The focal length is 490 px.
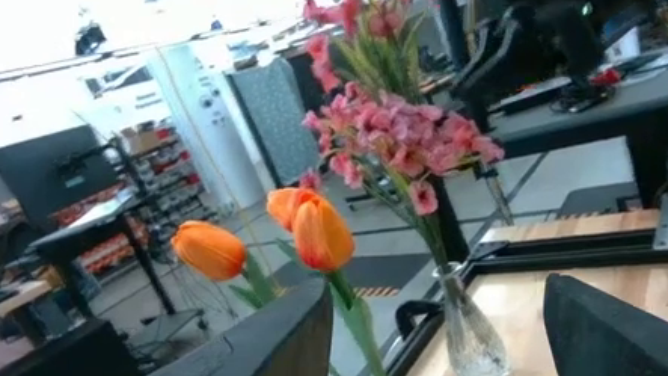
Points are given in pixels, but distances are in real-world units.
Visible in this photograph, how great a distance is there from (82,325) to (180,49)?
3730 mm

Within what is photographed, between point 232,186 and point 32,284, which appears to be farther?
point 232,186

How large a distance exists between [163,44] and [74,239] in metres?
3.069

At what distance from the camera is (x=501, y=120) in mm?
1202

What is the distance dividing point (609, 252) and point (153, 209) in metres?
3.104

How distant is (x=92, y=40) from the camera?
5303 mm

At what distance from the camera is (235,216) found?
18.413 ft

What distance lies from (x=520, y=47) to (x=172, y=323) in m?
3.369

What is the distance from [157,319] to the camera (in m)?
3.588

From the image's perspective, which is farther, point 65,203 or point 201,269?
point 65,203

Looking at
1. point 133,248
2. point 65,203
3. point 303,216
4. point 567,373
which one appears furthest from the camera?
point 133,248

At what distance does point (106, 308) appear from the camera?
4.403m

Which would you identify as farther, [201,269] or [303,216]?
[201,269]

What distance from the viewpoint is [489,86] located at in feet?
1.404

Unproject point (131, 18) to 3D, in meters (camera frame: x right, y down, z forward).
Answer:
(-2.070, -1.749, 5.430)

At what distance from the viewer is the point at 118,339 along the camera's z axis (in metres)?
2.517

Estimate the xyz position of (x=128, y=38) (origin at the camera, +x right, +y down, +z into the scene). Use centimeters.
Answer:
(-210.3, -154.6, 543.1)

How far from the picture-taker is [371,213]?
459.5 cm

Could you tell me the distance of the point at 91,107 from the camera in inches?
208.93

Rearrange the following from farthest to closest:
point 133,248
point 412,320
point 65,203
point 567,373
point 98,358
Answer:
point 133,248, point 65,203, point 98,358, point 412,320, point 567,373

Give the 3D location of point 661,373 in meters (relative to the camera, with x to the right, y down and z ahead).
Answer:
(0.044, 0.025, 0.060)

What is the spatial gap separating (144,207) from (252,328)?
3.377 metres

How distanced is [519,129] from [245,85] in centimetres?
470.0
